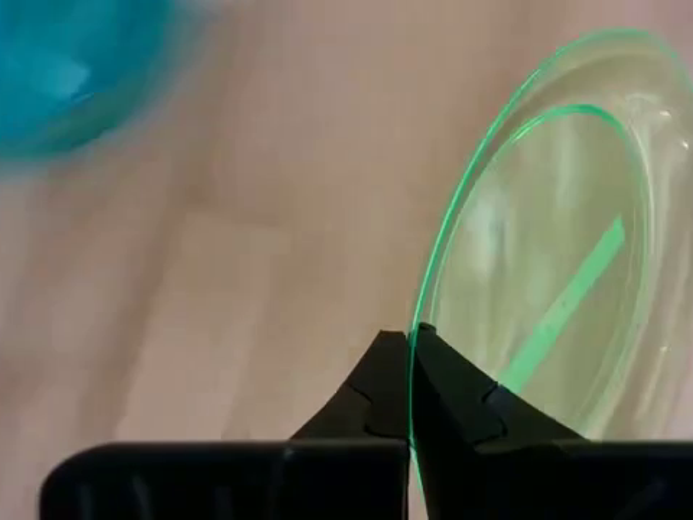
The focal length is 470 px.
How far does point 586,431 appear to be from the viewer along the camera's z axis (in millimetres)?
267

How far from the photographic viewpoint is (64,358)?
0.19 metres

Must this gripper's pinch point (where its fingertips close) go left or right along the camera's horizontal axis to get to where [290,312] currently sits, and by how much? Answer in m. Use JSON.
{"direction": "left", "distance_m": 0.041}

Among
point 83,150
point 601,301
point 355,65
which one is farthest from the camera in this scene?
point 601,301

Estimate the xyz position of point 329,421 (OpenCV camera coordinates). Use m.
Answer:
(-0.002, 0.022, 0.063)

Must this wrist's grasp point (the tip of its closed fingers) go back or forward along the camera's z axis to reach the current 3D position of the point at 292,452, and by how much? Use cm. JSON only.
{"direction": "back", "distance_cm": 7.4}

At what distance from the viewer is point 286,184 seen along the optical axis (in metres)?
0.21

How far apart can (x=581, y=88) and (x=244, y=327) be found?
0.680 feet

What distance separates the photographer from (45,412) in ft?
0.62

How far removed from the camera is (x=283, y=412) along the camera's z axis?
21.5cm

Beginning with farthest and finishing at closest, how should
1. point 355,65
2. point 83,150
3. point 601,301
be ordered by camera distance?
point 601,301, point 355,65, point 83,150

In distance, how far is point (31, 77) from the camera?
0.18 meters

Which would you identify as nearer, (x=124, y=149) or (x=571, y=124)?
(x=124, y=149)

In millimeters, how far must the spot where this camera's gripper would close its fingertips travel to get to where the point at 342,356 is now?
116

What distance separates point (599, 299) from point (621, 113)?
10.3cm

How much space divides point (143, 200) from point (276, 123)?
0.06 meters

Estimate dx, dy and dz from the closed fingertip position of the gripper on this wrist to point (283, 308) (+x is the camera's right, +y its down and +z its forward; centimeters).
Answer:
(-4.4, 0.3, 10.3)

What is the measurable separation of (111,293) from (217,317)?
4.2cm

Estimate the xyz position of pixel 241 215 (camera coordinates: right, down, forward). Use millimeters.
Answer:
(-45, -19, 203)

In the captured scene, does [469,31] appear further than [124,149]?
Yes

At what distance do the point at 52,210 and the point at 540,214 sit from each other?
216 millimetres

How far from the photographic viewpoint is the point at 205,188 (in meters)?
0.20

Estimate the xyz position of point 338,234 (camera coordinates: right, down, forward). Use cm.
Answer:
(-0.3, -1.2, 21.5)

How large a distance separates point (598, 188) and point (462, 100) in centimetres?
8.9

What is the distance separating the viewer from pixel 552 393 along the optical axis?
0.828ft

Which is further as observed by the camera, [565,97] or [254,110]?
[565,97]

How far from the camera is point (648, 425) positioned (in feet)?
0.93
